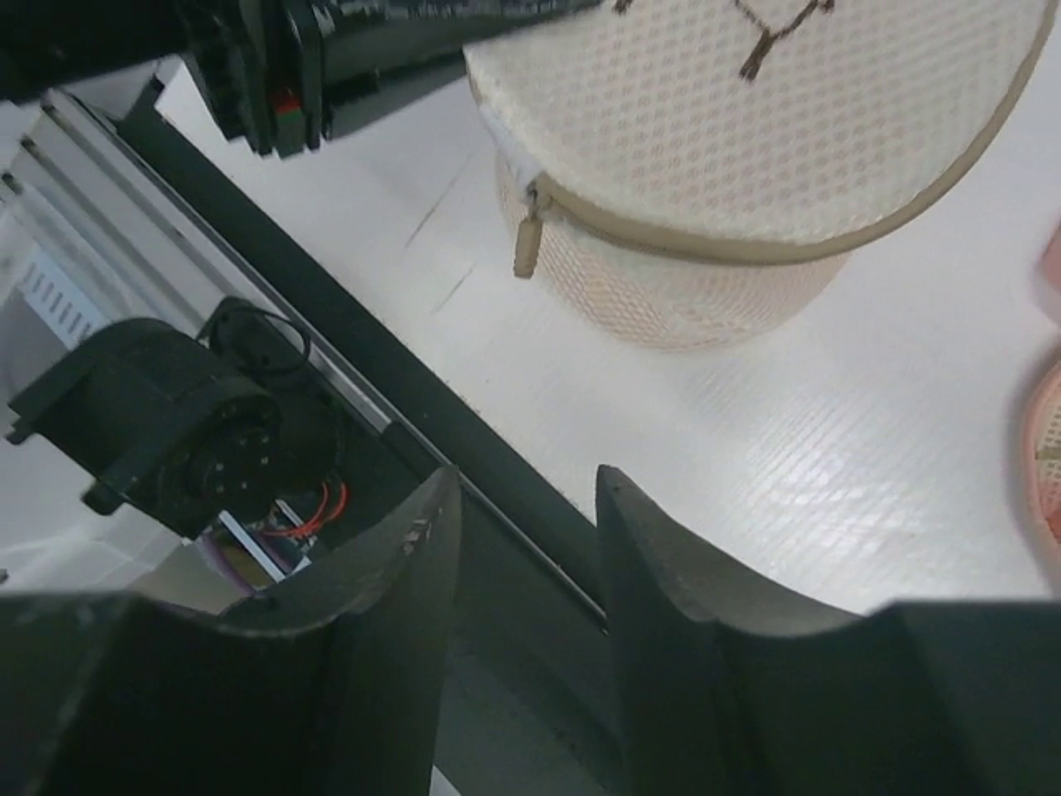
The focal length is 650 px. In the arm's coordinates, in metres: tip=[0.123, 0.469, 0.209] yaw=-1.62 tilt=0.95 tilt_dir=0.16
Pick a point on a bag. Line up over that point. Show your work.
Bag: at (705, 150)
Spot straight below the gripper: (637, 453)
Error right in the image ≈ 0.040 m
Error up in the image ≈ 0.078 m
Image right, in the arm's axes = (cos(yaw), sin(yaw)) = (cos(-1.62), sin(-1.62)) = (-0.049, -0.999)
Image up, in the arm's axes = (-sin(yaw), cos(yaw)) = (0.999, -0.049)
Move = error right × image right + error up × image up = 0.040 × (-0.049, -0.999) + 0.078 × (0.999, -0.049) = (0.076, -0.044) m
Target = tip + move = (0.123, 0.469) + (0.076, -0.044) = (0.199, 0.425) m
Length of the move = √(0.076² + (-0.044)²) = 0.088 m
Already lined up (within 0.02 m)? 0.088 ≥ 0.02, so no
